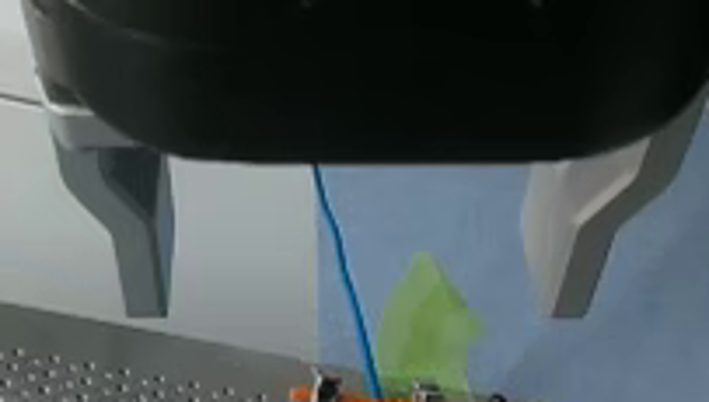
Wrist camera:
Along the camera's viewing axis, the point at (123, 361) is 597 mm out.
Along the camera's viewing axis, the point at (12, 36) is 1265 mm out.
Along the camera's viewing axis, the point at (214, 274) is 1121 mm out.
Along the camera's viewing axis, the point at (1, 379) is 540 mm out.
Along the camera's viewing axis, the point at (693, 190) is 1063 mm out.
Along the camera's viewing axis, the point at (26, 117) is 1048 mm out.
